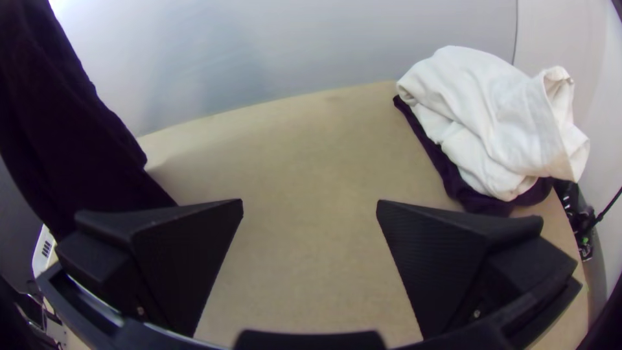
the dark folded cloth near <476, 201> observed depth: 19 cm
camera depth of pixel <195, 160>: 39 cm
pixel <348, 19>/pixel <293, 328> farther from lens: pixel <348, 19>
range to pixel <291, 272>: 21 cm
